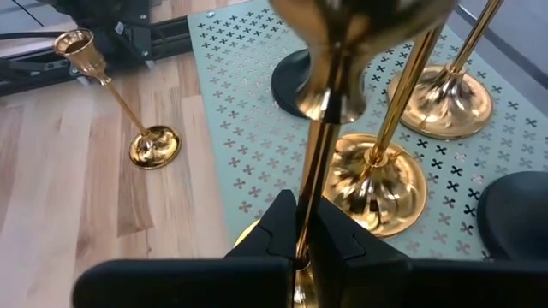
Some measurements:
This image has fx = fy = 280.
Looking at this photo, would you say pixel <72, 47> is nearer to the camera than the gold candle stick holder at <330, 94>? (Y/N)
N
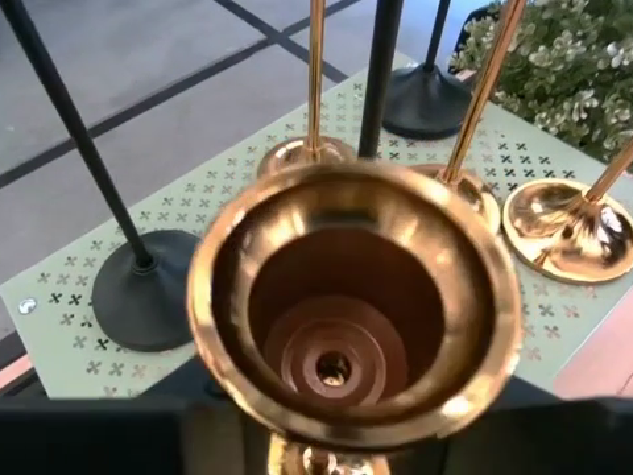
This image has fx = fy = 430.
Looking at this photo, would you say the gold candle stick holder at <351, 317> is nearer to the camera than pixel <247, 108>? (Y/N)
Y
